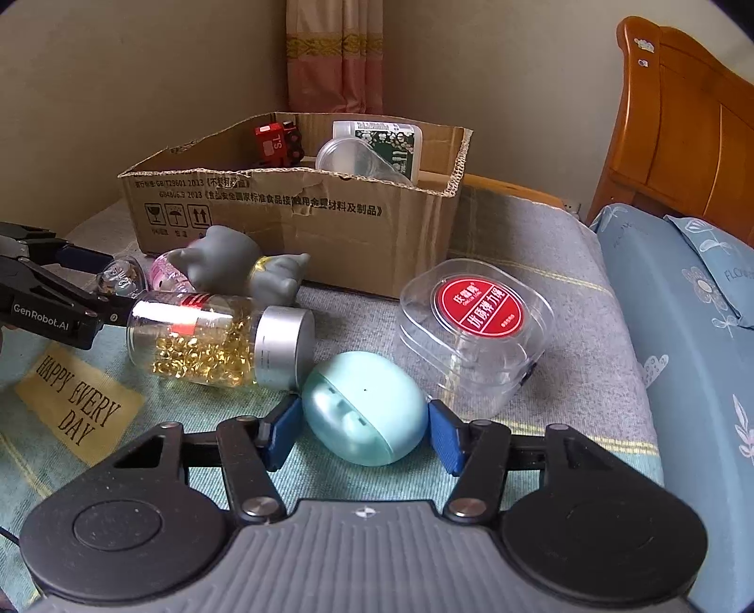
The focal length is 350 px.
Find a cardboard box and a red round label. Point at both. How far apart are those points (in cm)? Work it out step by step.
Cardboard box: pixel (370, 235), depth ~ 19.0 cm
Red round label: pixel (483, 307), depth ~ 16.5 cm
Offset in the image plane ~ 6.8 cm
Depth offset = 19.0 - 16.5 = 2.5 cm
Straight-line distance = sqrt(offset in the image plane**2 + depth offset**2) = sqrt(6.8**2 + 2.5**2) = 7.2 cm
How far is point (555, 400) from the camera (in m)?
0.172
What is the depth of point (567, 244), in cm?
30.3
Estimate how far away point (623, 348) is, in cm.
20.1
